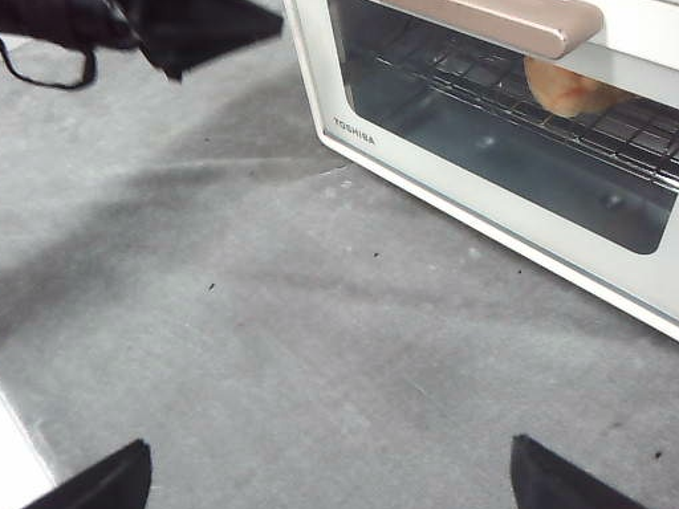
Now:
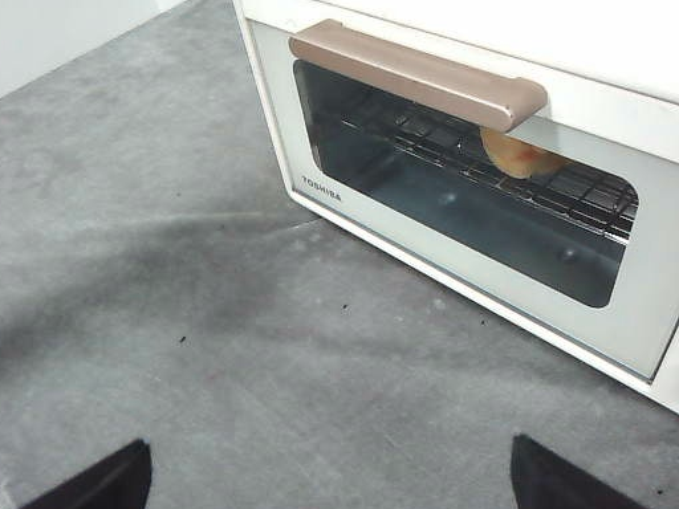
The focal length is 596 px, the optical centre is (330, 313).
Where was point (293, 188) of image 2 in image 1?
[324, 132]
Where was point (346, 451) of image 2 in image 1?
[376, 399]
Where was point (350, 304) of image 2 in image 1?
[382, 252]
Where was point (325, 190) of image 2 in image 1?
[358, 132]
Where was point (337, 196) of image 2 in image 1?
[370, 139]
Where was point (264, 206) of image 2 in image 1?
[294, 151]
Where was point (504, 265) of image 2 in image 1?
[545, 210]
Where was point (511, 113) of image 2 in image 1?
[564, 37]
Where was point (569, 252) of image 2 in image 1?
[614, 199]
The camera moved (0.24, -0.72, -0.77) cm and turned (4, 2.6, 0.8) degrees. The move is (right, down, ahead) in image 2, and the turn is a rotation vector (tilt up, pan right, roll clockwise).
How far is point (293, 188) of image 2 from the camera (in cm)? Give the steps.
Match in image 1: (324, 132)
Lens distortion: small
With the camera's turn undone = (324, 132) rotated by (-4, -2.6, -0.8) degrees = (295, 177)
Parallax in y = 177 - 188 = -11 px
Pixels from centre = 177 - 313 = -136 px
Depth = (focal length · move down - pixels from centre · move ahead) / parallax = (596 · (-0.72) - (-136) · (-0.77)) / (-11) = (-429.12 - 104.72) / (-11) = -533.84 / (-11) = 48.5 cm
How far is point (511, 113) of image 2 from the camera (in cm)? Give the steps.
Match in image 1: (564, 37)
Lens distortion: small
With the camera's turn undone = (564, 37) rotated by (-4, -2.6, -0.8) degrees = (524, 87)
Parallax in y = 87 - 113 = -26 px
Pixels from centre = 87 - 313 = -226 px
Depth = (focal length · move down - pixels from centre · move ahead) / parallax = (596 · (-0.72) - (-226) · (-0.77)) / (-26) = (-429.12 - 174.02) / (-26) = -603.14 / (-26) = 23.2 cm
